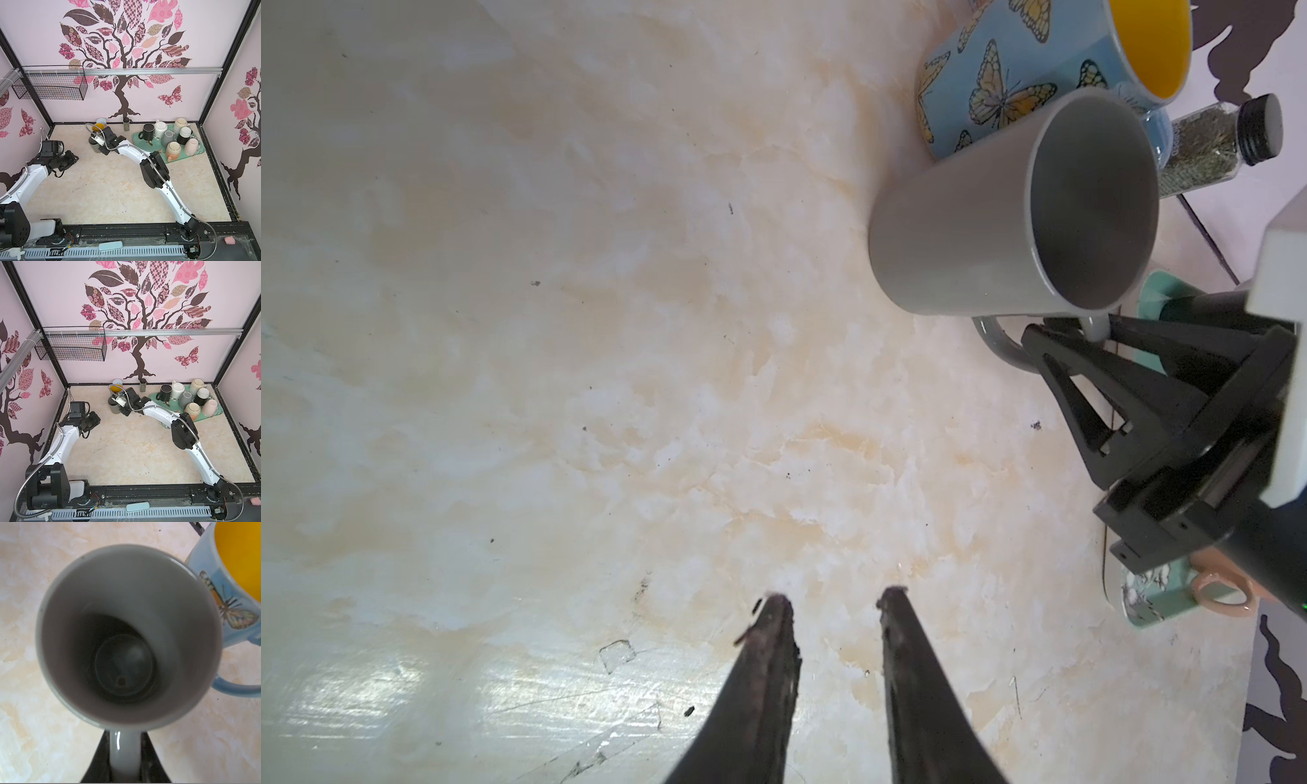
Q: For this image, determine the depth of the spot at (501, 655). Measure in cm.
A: 18.7 centimeters
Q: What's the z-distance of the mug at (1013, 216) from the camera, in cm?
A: 15.6 centimeters
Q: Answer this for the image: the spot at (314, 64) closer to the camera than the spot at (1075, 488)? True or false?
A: true
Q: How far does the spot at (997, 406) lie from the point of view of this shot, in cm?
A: 30.3 centimeters
